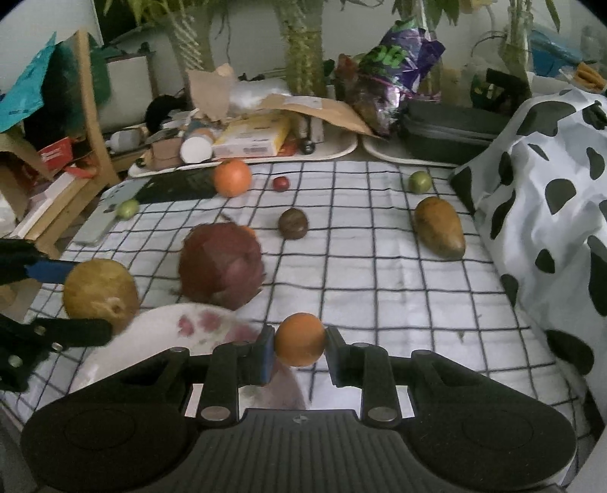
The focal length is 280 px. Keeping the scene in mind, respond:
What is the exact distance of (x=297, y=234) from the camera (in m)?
0.29

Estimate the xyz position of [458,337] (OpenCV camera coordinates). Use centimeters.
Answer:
(12.8, 6.0, 20.1)

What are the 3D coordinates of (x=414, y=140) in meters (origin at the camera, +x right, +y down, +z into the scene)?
(0.157, -0.172, 0.345)

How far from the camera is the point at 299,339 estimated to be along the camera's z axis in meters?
0.14

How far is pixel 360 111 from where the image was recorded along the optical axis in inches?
15.95

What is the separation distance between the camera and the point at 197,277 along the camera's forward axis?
0.669 ft

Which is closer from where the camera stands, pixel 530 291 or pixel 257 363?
pixel 257 363

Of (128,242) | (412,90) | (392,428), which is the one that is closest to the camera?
(392,428)

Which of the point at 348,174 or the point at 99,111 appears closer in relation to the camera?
the point at 348,174

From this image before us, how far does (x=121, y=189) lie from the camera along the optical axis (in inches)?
16.70

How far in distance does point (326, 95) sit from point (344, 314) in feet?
1.43

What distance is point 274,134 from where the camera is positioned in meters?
0.41

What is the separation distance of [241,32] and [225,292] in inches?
40.67

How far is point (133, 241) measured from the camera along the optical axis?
332 mm

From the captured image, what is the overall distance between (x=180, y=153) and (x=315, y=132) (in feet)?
0.76

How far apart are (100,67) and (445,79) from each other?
1.01 m

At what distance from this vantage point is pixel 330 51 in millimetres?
752

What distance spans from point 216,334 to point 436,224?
0.733 feet

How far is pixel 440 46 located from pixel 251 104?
34.8cm

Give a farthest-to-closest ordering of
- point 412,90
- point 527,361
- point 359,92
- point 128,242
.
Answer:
point 359,92
point 412,90
point 128,242
point 527,361

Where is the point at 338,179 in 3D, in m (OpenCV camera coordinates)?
(0.050, -0.114, 0.366)

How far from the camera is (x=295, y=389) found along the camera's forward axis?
0.16 meters

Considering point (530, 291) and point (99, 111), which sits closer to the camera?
point (530, 291)
